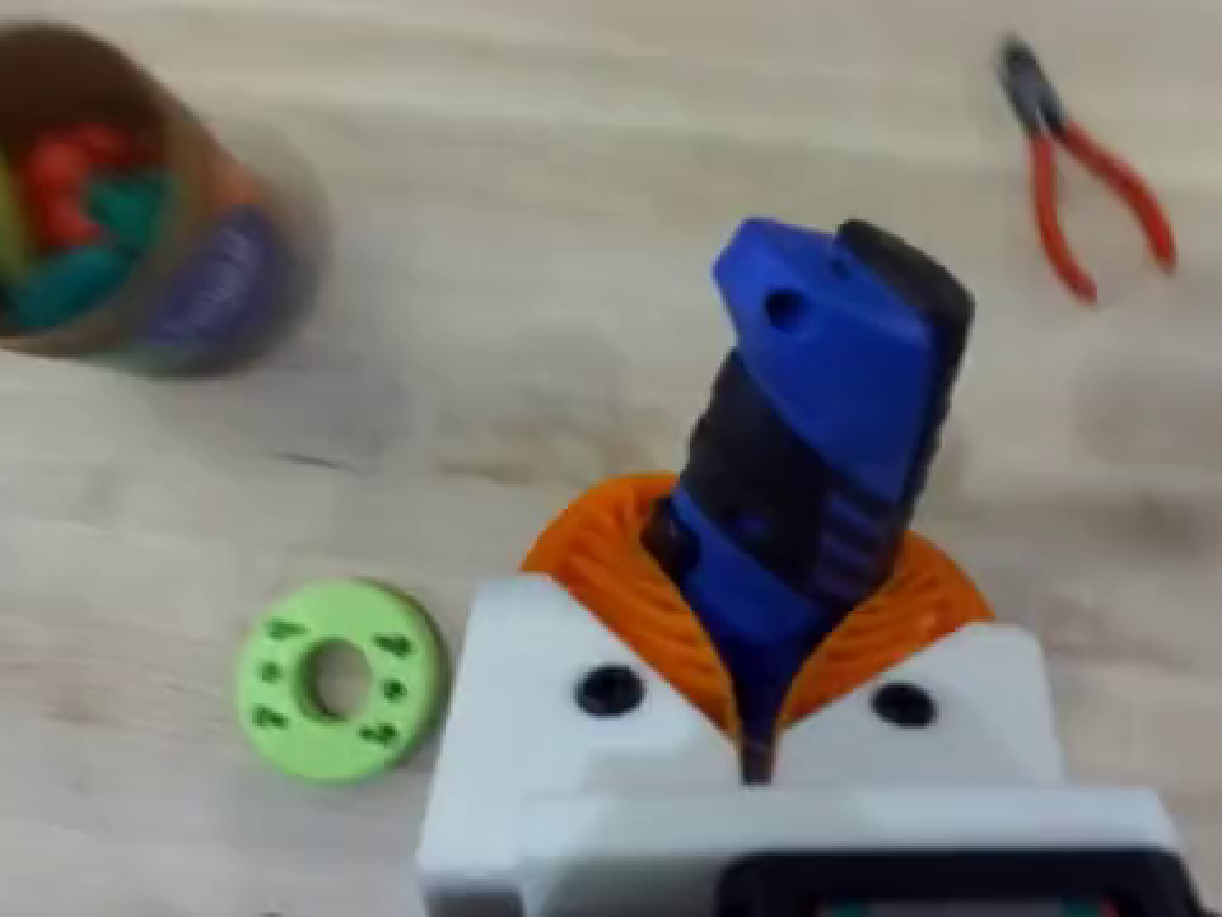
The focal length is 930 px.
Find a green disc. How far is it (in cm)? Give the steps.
Pixel: (334, 750)
Endpoints: (293, 772), (384, 590)
Apparent size = sqrt((384 - 293)^2 + (772 - 590)^2) = 203 px
True size ≈ 8.8 cm
Distance from the camera = focal length * true size / apparent size = 930 * 8.8 / 203 = 40.3 cm
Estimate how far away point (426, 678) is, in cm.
41.7
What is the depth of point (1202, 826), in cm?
41.7
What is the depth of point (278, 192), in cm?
47.7
